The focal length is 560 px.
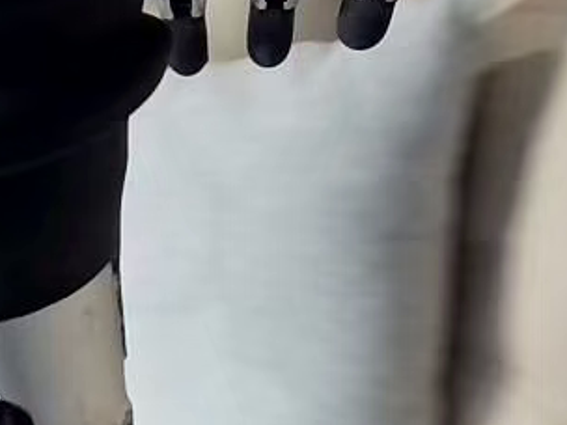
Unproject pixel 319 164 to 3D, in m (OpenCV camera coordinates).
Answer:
(0.016, -0.023, 0.269)

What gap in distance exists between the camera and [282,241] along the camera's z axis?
0.906 feet

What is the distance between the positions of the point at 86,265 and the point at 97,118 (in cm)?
1.8

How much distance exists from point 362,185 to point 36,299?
211 millimetres

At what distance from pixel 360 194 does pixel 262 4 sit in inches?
4.51

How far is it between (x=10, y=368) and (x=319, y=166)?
0.216 m

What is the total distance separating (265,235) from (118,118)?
0.734ft

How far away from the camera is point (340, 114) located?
0.873 ft

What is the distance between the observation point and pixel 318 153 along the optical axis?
270 millimetres

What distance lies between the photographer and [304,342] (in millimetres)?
271

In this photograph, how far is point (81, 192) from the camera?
2.27 inches

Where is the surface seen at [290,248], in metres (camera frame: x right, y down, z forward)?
(0.002, 0.017, 0.274)

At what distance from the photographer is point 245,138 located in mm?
290

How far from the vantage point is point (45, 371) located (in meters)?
0.064

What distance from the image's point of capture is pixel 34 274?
5.9 centimetres

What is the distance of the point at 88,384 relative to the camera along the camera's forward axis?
0.069 meters

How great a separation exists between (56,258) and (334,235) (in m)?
0.211

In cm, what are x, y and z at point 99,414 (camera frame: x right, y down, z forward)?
(-2.4, 2.6, 7.2)
